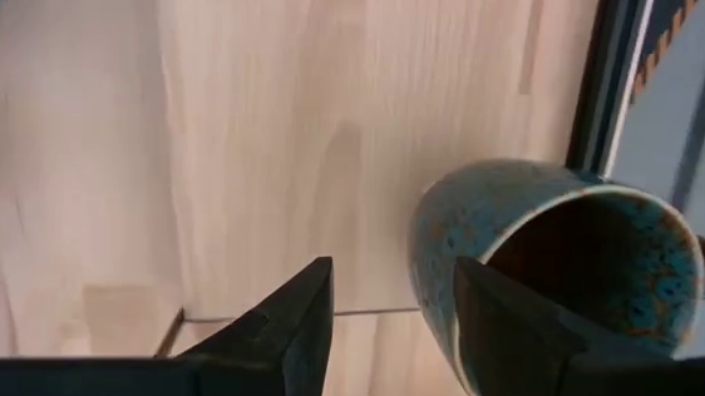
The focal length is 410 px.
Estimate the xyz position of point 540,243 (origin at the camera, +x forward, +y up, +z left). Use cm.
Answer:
(20.7, -2.4, -9.7)

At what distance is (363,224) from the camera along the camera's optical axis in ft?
0.814

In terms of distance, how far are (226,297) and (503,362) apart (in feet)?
0.668

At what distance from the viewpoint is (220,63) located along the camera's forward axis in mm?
212

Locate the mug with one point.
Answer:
[551,275]

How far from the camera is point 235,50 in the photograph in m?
0.212

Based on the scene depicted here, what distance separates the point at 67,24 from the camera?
23.8 centimetres

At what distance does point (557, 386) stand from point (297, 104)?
19.1 cm

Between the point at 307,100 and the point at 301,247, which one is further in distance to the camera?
the point at 301,247

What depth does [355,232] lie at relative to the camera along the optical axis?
0.817ft

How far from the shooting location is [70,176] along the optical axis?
0.855 feet

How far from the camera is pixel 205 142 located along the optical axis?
22.2 cm

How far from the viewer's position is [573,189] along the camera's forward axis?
132mm

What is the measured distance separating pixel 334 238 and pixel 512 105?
13.5 centimetres

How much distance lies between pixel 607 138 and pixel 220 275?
289 millimetres

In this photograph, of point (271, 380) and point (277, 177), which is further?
point (277, 177)

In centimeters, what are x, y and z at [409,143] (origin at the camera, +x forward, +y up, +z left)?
(23.8, 3.2, -3.4)

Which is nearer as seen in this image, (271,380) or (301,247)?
(271,380)
